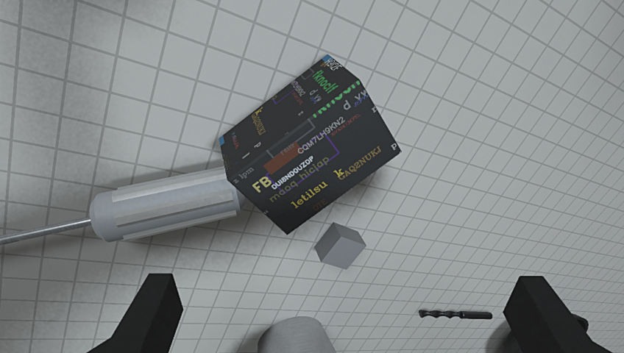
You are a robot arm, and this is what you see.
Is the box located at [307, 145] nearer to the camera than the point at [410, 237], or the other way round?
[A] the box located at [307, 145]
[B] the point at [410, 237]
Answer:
[A] the box located at [307, 145]
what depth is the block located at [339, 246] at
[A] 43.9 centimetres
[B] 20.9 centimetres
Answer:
[B] 20.9 centimetres
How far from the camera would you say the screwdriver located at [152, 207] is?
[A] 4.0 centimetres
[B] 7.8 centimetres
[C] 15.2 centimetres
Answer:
[C] 15.2 centimetres
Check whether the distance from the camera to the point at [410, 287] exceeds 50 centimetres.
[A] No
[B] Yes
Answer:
[A] No
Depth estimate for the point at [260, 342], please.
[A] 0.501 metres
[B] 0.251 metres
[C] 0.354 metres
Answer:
[B] 0.251 metres
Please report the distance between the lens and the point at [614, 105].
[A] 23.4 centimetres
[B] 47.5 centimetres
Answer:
[A] 23.4 centimetres
